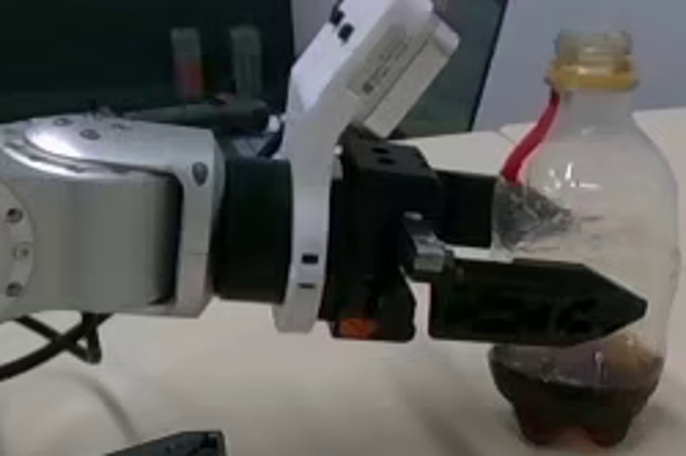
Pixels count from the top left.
Question: After mirroring the image left-to-right, is the drink on the left or right side?
Answer: Left

Question: Printing this photo line by line beginning at the top, would the drink start printing later than the bottle at (588, 185)?
Answer: Yes

Question: Printing this photo line by line beginning at the top, would the bottle at (588, 185) start printing earlier than the drink?
Answer: Yes

